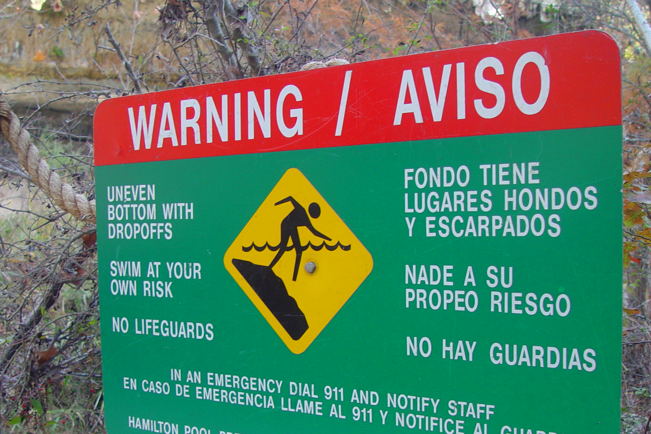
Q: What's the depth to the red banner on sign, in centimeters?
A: About 75.2 centimeters
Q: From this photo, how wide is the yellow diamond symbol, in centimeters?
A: About 20.5 centimeters
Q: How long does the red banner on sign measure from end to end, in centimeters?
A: About 55.5 centimeters
